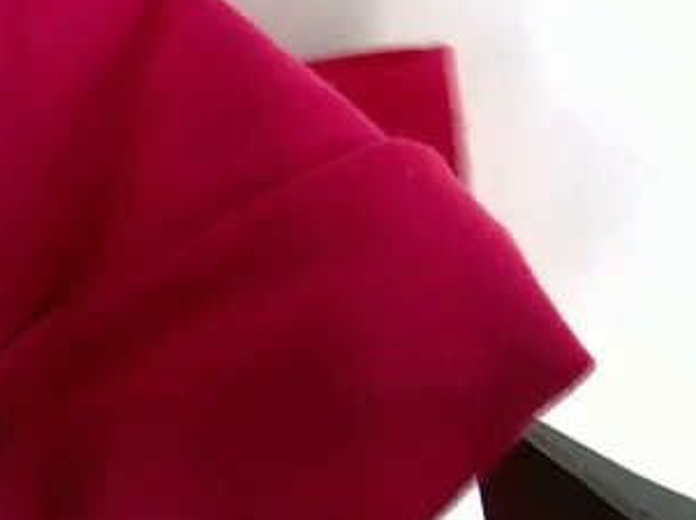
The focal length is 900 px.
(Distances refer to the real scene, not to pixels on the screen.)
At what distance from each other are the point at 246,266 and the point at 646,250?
0.15 m

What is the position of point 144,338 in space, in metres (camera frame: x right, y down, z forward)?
(-0.029, 0.011, 0.125)

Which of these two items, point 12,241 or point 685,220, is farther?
point 685,220

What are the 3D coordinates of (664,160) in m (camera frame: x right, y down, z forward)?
(0.080, -0.025, 0.245)

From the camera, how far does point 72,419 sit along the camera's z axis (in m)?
0.12

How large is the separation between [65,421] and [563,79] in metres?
0.15

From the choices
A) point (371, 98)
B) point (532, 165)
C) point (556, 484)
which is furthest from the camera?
point (532, 165)

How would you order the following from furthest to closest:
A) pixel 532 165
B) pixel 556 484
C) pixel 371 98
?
1. pixel 532 165
2. pixel 371 98
3. pixel 556 484

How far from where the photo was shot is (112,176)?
0.13 m

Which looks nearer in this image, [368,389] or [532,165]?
[368,389]

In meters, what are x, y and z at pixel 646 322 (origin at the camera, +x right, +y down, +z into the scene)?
(0.079, 0.017, 0.253)

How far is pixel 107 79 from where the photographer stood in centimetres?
12.6

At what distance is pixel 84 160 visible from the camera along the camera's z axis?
0.412ft

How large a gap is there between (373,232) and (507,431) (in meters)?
0.03

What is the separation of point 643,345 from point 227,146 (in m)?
0.16

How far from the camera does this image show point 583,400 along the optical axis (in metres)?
0.25

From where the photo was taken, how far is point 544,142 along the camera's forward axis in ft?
0.76

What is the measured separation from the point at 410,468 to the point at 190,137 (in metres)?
0.06

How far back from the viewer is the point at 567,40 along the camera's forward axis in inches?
8.96

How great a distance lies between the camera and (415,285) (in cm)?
12.3

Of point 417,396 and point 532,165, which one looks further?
point 532,165

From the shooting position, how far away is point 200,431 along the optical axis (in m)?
0.12
